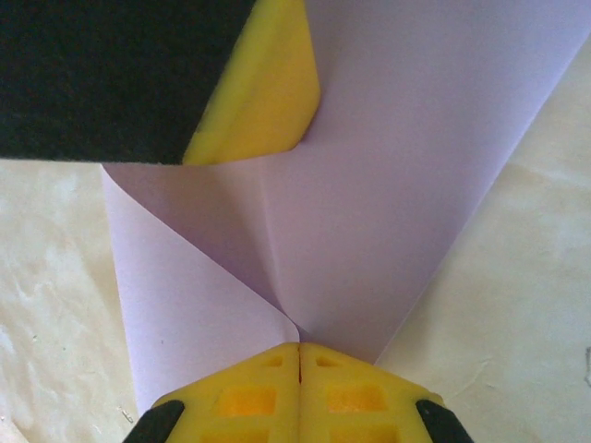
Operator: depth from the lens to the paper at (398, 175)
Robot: ~8cm
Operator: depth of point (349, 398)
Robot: ~7cm
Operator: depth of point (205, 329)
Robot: ~11cm
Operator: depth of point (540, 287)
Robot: ~7cm
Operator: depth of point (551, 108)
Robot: ~7cm
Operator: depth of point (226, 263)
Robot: ~10cm
